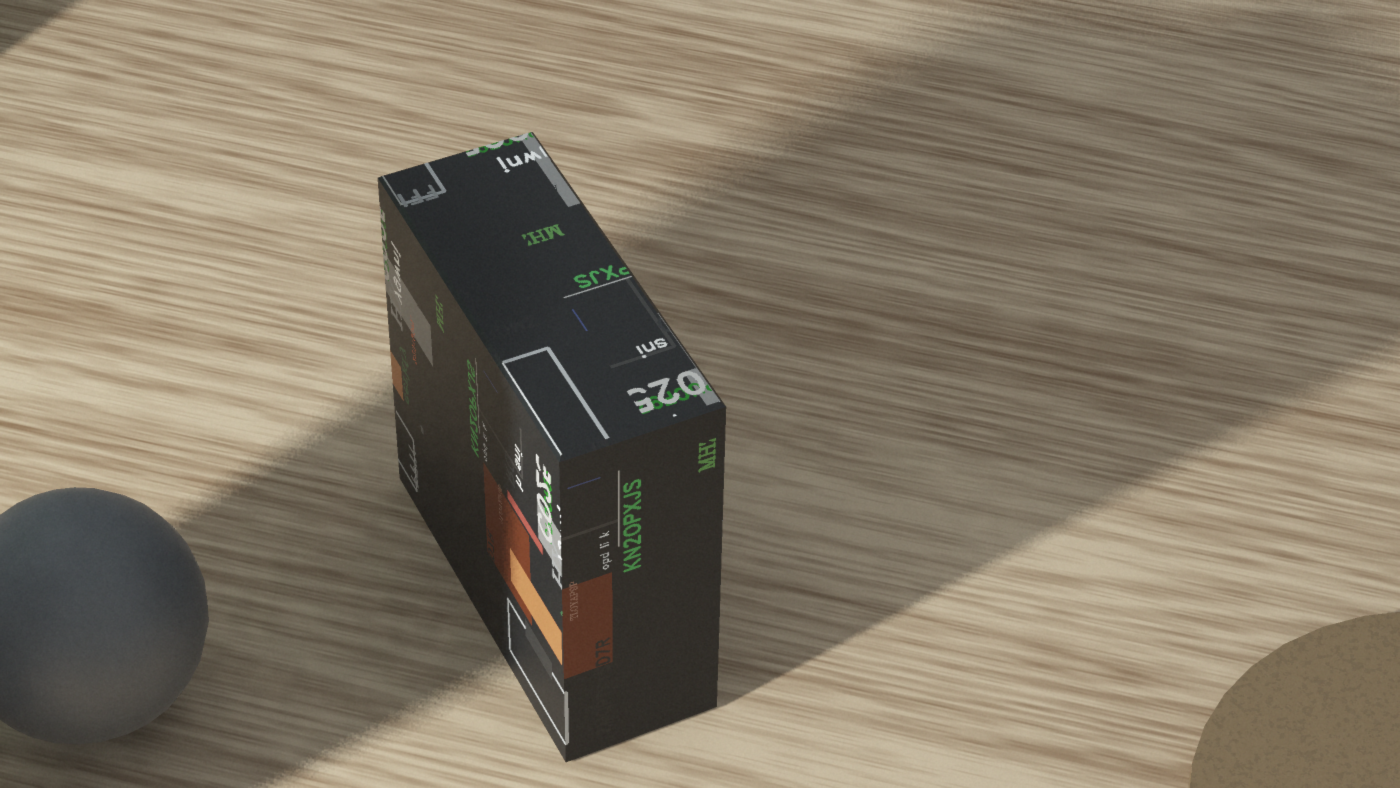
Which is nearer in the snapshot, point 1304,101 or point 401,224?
point 401,224

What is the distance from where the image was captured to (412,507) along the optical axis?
56.6cm

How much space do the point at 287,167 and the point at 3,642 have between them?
0.164 meters

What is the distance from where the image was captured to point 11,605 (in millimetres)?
497

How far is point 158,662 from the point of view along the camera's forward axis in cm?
50.5

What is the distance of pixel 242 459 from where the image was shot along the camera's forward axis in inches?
22.61

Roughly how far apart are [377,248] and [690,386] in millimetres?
150

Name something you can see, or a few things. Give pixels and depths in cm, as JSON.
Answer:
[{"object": "box", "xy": [555, 442], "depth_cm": 47.5}]

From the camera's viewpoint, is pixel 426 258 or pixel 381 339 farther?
pixel 381 339

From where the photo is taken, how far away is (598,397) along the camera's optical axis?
0.482m

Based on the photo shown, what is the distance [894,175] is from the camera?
25.03 inches

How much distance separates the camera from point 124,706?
1.656 feet

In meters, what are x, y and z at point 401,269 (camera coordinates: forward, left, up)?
(0.524, 0.050, 0.021)

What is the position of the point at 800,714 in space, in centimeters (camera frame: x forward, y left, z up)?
(53.3, -1.7, -5.5)

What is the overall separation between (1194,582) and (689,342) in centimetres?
11.0

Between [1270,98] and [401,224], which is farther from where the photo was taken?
[1270,98]

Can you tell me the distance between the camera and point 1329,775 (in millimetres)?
520

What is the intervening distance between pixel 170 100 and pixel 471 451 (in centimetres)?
16.6
